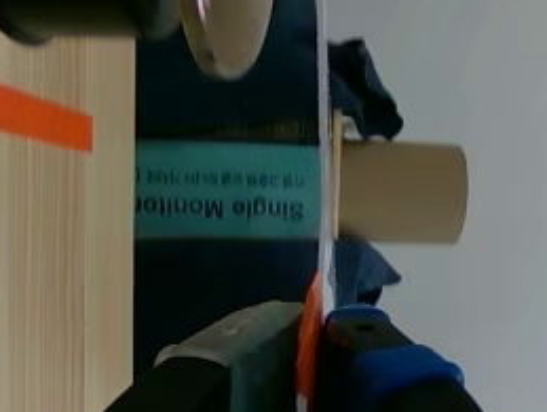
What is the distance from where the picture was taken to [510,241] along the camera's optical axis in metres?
1.191

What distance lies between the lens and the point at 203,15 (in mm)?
129

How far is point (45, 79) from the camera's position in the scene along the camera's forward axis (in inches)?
16.30

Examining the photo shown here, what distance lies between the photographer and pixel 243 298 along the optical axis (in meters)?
0.574

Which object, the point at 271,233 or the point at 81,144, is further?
the point at 271,233

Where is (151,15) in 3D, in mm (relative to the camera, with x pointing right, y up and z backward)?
(-19, 31, -144)

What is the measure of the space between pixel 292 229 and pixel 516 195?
0.632m

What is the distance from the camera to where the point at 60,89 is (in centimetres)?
42.9

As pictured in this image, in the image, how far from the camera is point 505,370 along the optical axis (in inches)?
55.24

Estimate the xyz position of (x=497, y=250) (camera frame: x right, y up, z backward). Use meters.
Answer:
(0.334, -0.065, -1.210)

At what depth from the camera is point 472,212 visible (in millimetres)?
1170

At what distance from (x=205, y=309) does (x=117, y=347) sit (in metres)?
0.091

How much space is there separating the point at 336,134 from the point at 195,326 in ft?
0.549

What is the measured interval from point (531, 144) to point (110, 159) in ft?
2.386

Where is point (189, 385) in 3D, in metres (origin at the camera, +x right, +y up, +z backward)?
(-0.010, -0.021, -0.096)

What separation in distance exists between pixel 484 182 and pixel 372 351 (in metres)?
1.062

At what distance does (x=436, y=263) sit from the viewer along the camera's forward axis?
4.105 ft

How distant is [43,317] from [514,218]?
34.60 inches

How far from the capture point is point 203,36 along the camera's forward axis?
132 millimetres
